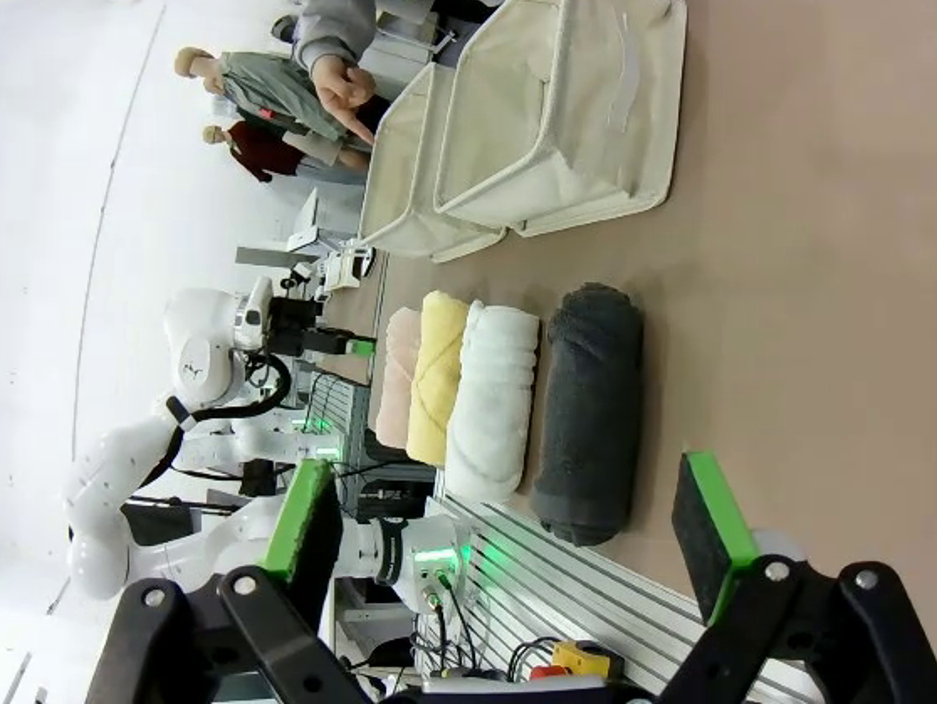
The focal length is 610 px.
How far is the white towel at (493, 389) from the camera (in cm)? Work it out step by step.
True size ≈ 20.4 cm
Opposite edges: (478, 499), (505, 307)
Apparent size = √((505 - 478)² + (499 - 307)²) = 194 px
Depth = focal length × true size / apparent size = 610 × 20.4 / 194 = 64.1 cm
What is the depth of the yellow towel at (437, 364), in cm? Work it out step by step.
True size ≈ 22.0 cm
Opposite edges: (425, 462), (447, 296)
Apparent size = √((447 - 425)² + (462 - 296)²) = 167 px
Depth = focal length × true size / apparent size = 610 × 22.0 / 167 = 80.4 cm
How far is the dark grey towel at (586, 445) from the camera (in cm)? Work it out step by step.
True size ≈ 21.5 cm
Opposite edges: (577, 545), (603, 286)
Apparent size = √((603 - 577)² + (545 - 286)²) = 260 px
Depth = focal length × true size / apparent size = 610 × 21.5 / 260 = 50.4 cm
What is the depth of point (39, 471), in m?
3.712
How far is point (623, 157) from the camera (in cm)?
50.0
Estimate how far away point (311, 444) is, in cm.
233.4
